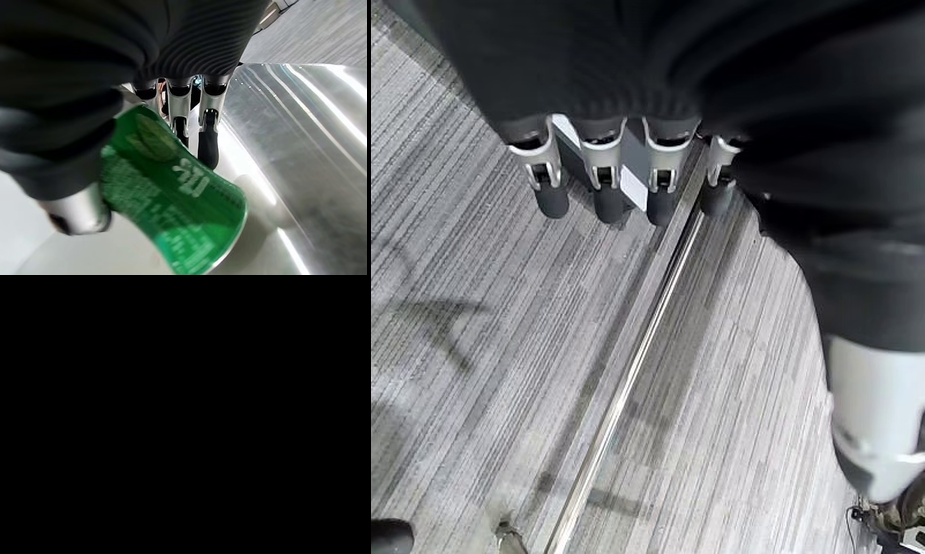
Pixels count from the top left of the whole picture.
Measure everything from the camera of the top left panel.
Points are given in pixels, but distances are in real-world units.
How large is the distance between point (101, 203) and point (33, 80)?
48 millimetres

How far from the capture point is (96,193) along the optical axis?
0.217ft

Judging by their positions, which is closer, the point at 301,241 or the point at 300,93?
the point at 301,241

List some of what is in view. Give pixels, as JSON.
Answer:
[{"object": "green can", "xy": [171, 212]}]

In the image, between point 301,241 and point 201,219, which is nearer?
point 201,219

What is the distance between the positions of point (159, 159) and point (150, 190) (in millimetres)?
14

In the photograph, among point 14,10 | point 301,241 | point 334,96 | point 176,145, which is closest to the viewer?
point 14,10

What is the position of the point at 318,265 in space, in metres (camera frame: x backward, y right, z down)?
(-0.116, 0.093, 0.077)

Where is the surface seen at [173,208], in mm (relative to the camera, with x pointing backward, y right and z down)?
(-78, -1, 27)

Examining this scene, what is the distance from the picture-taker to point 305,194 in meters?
0.15

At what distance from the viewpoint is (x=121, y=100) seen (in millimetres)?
63

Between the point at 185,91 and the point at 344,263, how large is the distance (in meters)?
0.15

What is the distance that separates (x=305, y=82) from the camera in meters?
0.22

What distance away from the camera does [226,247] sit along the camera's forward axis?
76mm

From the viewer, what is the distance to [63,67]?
4.2cm

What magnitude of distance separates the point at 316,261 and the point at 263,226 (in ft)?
0.13

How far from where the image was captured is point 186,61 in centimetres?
8.3

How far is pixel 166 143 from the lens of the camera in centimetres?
8.7
